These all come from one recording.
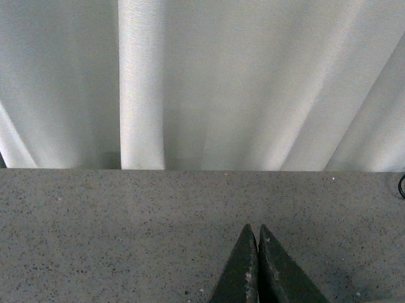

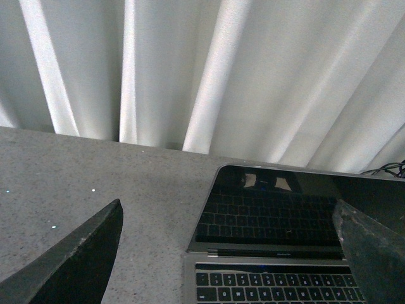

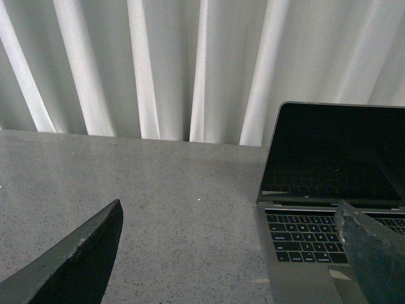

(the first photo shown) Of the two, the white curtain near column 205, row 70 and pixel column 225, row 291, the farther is the white curtain near column 205, row 70.
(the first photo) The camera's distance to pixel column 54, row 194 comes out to 368 mm.
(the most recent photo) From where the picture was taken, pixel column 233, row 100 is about 633 mm away.
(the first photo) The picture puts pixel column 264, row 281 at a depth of 77 mm.
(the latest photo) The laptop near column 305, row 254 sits 376 mm from the camera.
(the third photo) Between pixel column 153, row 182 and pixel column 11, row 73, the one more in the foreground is pixel column 153, row 182.
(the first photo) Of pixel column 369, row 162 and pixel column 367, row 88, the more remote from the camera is pixel column 369, row 162.
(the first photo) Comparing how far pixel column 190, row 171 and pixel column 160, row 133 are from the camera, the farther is pixel column 190, row 171.
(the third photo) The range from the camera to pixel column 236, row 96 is 627 mm.
